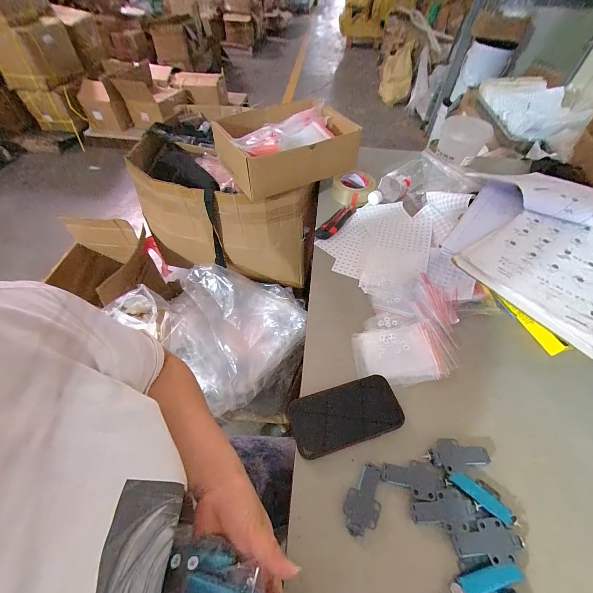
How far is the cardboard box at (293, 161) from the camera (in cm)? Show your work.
Opposite edges: (225, 169), (358, 125)
Physical size across the line of sight ≈ 34.6 cm
Size in the image = sqrt((358 - 225)^2 + (169 - 125)^2) = 140 px
Focal length ≈ 280 px
Distance from the camera = focal length * physical size / size in the image = 280 * 34.6 / 140 = 69.2 cm
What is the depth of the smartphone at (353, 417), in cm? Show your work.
Opposite edges: (292, 435), (396, 398)
Physical size across the line of sight ≈ 16.5 cm
Size in the image = sqrt((396 - 292)^2 + (435 - 398)^2) = 110 px
Distance from the camera = focal length * physical size / size in the image = 280 * 16.5 / 110 = 42.0 cm
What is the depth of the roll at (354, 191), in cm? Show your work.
Opposite edges: (332, 188), (375, 188)
Physical size across the line of sight ≈ 11.6 cm
Size in the image = 375 - 332 = 43 px
Distance from the camera = focal length * physical size / size in the image = 280 * 11.6 / 43 = 75.5 cm
